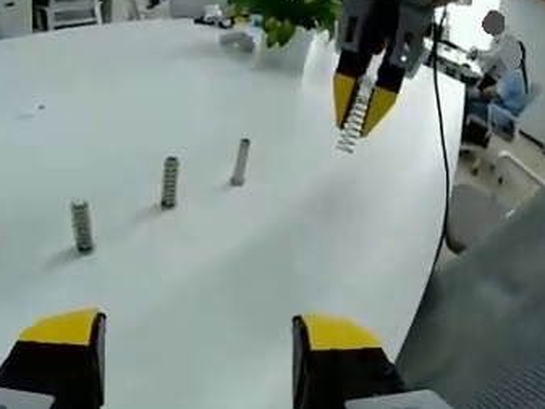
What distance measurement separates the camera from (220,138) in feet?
1.63

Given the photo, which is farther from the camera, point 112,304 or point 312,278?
point 312,278

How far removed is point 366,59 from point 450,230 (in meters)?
0.86

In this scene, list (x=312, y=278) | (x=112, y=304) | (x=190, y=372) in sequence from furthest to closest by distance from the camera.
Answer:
(x=312, y=278)
(x=112, y=304)
(x=190, y=372)

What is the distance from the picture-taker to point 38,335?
0.254ft

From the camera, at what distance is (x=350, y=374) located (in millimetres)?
79

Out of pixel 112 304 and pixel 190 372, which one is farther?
pixel 112 304

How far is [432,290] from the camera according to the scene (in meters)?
0.35

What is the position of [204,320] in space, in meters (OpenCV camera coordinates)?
(-0.051, 0.094, 0.259)

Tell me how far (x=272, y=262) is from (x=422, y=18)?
26.1 cm

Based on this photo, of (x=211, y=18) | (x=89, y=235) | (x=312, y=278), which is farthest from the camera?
(x=211, y=18)

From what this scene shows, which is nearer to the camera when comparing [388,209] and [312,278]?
[312,278]

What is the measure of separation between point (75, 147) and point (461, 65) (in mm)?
3401

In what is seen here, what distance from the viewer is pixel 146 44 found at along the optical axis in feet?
2.78

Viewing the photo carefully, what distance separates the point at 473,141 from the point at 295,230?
353.7 cm

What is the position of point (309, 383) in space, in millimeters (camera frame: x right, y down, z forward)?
(11, 46, 80)

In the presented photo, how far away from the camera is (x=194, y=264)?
30.2 cm

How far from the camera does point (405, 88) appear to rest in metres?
1.08

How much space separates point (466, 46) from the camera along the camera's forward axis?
2.59 meters

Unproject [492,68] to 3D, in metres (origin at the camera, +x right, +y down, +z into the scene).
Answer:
(2.433, -1.296, 2.890)

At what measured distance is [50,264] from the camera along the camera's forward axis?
0.25 metres

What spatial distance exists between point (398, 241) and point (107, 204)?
13.32 inches

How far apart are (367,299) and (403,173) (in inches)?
11.69
